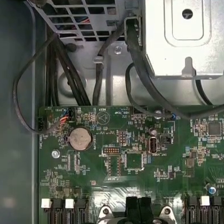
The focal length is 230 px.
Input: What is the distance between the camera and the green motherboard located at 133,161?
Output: 207 mm
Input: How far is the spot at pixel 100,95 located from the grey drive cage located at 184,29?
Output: 117 mm
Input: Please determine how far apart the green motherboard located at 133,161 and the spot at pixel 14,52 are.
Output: 133 mm
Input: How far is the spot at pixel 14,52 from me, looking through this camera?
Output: 178 mm
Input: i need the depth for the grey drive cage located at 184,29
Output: 128 mm
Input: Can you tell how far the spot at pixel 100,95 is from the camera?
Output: 228 mm
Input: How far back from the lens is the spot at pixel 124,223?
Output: 111 mm
